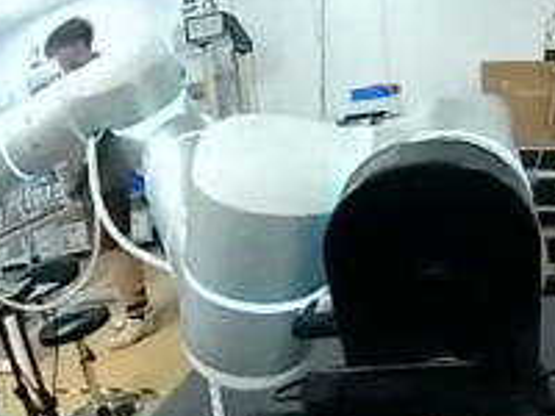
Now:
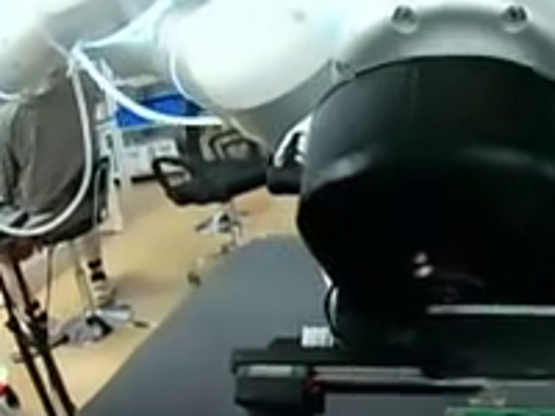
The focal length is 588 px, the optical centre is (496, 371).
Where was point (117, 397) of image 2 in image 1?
out of view
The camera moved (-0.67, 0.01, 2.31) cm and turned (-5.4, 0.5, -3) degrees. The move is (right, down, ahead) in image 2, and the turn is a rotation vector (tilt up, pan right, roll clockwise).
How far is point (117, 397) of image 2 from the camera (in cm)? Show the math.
Match in image 1: out of view, so can't triangulate
Depth by eye ≈ 49.6 cm
